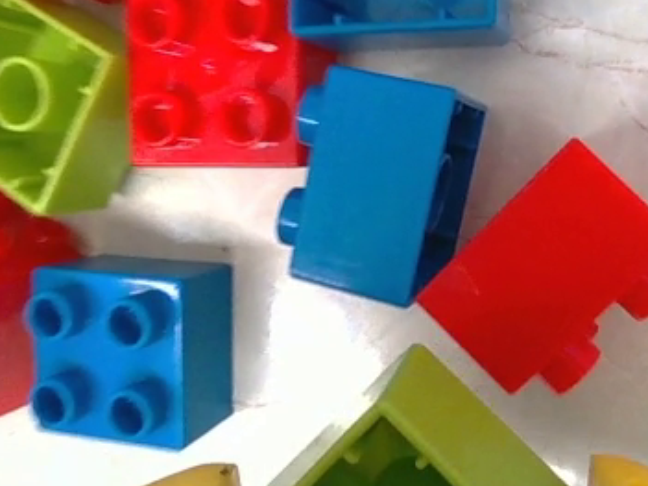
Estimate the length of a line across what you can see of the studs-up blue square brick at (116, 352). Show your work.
Real size: about 3.6 cm
Opposite edges: (36, 352), (231, 352)
Size in pixels = 231 - 36 = 195 px
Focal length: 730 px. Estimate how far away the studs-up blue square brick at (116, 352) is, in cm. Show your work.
Depth = focal length * real size / size in pixels = 730 * 3.6 / 195 = 13.5 cm
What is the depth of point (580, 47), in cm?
12.2
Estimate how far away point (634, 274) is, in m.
0.095
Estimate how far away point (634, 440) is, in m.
0.125
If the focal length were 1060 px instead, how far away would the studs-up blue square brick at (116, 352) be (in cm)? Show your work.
Depth = focal length * real size / size in pixels = 1060 * 3.6 / 195 = 19.6 cm
